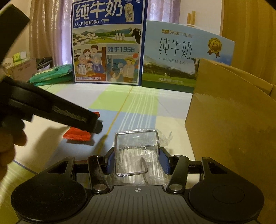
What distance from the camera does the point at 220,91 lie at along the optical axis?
0.12m

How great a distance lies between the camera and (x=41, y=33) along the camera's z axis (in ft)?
3.32

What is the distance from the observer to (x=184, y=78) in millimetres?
345

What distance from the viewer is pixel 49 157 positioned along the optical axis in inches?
6.00

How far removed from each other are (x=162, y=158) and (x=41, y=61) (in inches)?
59.20

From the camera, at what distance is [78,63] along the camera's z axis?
13.72 inches

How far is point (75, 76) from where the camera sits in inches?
14.66

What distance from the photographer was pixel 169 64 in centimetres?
33.0

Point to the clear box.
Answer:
(136, 153)

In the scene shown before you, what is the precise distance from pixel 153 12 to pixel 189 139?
1253 mm

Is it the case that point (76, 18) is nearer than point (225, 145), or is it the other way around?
point (225, 145)

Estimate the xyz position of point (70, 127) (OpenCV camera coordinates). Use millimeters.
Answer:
(-110, 14, 193)

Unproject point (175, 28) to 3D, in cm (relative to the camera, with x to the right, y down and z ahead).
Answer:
(10.1, -24.0, 26.8)

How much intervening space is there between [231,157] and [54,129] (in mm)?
262

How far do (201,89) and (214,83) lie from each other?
0.124ft

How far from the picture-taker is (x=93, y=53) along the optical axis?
0.33m

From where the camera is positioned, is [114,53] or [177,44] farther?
[114,53]

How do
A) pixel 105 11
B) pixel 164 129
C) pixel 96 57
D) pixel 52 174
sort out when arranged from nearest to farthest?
pixel 52 174 < pixel 164 129 < pixel 105 11 < pixel 96 57
